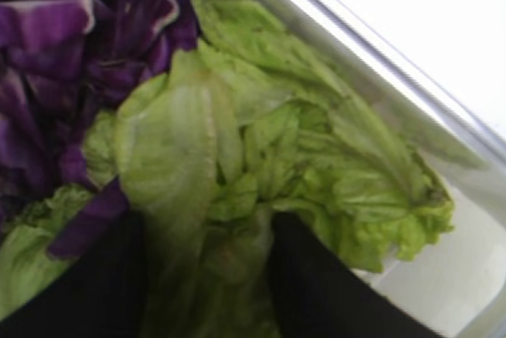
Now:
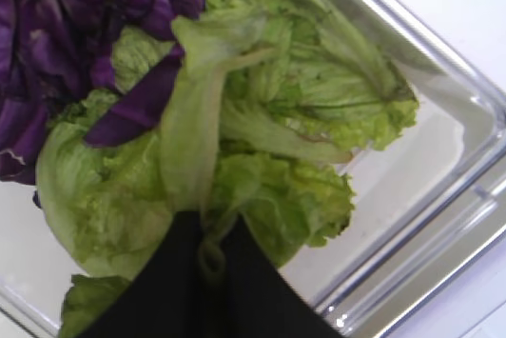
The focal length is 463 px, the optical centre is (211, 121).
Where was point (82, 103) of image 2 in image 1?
[46, 202]
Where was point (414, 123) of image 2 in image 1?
[450, 228]
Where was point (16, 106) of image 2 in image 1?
out of view
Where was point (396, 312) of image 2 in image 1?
out of view
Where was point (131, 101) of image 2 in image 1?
[107, 199]
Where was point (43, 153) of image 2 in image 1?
out of view
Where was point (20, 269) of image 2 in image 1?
out of view
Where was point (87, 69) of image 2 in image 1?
[54, 160]
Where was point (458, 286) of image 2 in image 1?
out of view
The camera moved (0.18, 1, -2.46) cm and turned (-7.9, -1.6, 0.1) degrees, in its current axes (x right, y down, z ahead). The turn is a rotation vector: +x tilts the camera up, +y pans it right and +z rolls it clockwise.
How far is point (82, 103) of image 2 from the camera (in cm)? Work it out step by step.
In image 1: (46, 202)
Lens distortion: small
With the camera's turn undone = (46, 202) rotated by (7.9, 1.6, -0.1) degrees = (63, 137)
Shift in y = 137 − 103 = 34 px
Pixels from centre = 137 − 121 = 16 px
Depth = (focal length × move down − pixels from centre × move ahead) ÷ shift = (463 × 1 − 16 × (-2.46)) ÷ 34 = (463 − (-39.36)) ÷ 34 = 502.36 ÷ 34 = 14.8 cm
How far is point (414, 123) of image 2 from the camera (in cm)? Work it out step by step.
In image 1: (450, 228)
Lens distortion: small
With the camera's turn undone = (450, 228) rotated by (7.9, 1.6, -0.1) degrees = (461, 163)
Shift in x = 461 − 414 = 47 px
Pixels from centre = 461 − 211 = 250 px
Depth = (focal length × move right − pixels from centre × move ahead) ÷ shift = (463 × 0.18 − 250 × (-2.46)) ÷ 47 = (83.34 − (-615)) ÷ 47 = 698.34 ÷ 47 = 14.9 cm
